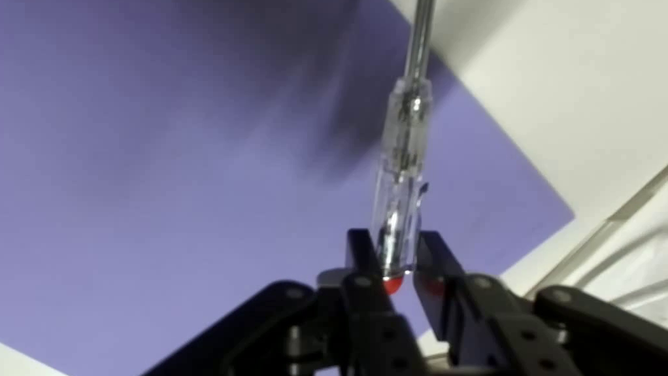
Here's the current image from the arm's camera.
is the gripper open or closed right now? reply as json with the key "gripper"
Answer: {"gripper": "closed"}
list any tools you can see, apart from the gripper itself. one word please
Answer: screwdriver
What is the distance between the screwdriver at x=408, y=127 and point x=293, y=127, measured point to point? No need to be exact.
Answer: approximately 0.07 m
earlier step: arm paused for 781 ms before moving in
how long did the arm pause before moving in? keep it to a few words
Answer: 781 ms
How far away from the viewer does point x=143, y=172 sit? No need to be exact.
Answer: approximately 0.22 m
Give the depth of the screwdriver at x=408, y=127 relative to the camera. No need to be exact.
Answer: approximately 0.16 m
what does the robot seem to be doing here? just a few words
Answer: handling a clear-handled screwdriver
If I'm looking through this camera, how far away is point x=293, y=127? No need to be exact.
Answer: approximately 0.21 m
